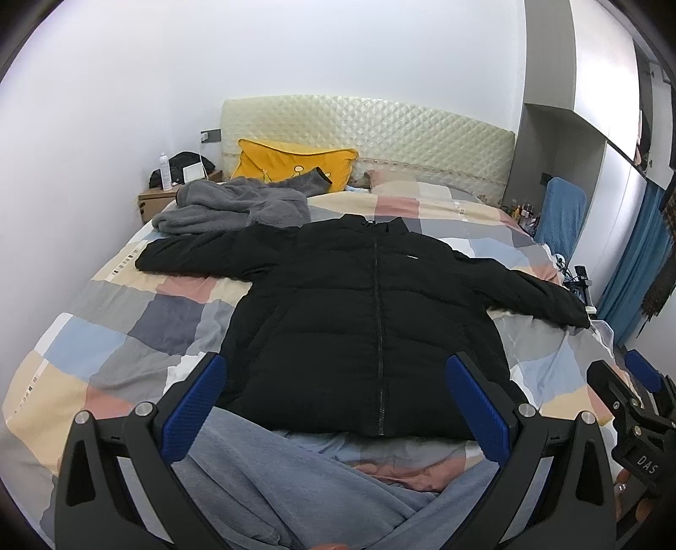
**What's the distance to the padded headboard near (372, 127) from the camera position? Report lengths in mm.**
1237mm

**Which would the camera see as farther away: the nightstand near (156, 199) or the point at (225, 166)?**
the point at (225, 166)

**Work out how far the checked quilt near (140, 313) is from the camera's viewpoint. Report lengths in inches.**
19.9in

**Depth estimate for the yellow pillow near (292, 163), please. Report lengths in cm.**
124.2cm

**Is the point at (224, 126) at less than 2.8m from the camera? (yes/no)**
yes

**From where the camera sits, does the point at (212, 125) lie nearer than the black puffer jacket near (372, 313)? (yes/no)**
no

